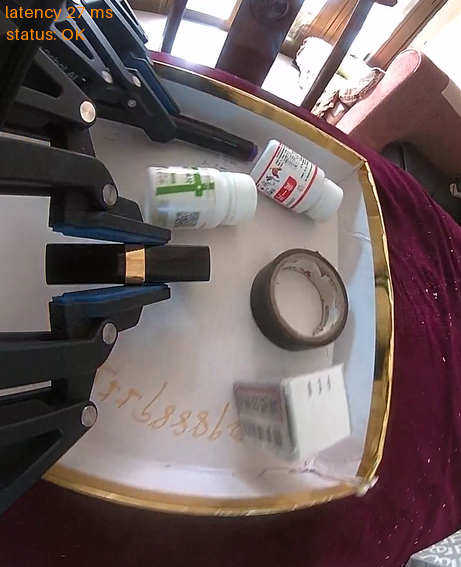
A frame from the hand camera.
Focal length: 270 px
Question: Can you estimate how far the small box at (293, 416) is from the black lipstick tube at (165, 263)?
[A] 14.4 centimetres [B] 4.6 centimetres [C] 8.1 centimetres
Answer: [C] 8.1 centimetres

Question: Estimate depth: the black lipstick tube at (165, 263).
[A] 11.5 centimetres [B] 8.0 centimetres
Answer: [A] 11.5 centimetres

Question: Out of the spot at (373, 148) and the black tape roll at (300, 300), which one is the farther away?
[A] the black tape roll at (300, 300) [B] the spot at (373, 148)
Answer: [B] the spot at (373, 148)

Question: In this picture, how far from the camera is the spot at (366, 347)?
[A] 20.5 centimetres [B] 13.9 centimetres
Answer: [B] 13.9 centimetres

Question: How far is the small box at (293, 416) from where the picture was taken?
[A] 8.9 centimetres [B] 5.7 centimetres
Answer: [A] 8.9 centimetres

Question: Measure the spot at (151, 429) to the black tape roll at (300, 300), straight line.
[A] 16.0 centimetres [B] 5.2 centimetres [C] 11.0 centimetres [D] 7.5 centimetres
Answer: [C] 11.0 centimetres

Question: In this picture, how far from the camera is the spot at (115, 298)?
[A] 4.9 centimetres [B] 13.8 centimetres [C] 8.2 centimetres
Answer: [C] 8.2 centimetres

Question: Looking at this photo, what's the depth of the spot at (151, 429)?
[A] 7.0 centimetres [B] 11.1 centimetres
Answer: [B] 11.1 centimetres

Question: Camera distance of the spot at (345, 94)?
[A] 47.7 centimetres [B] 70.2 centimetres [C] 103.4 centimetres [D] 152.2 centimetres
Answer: [C] 103.4 centimetres

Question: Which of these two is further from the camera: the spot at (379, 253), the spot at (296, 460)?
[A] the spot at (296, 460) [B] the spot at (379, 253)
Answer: [B] the spot at (379, 253)

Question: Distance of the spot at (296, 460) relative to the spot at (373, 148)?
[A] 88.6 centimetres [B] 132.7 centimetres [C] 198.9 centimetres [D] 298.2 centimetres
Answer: [B] 132.7 centimetres

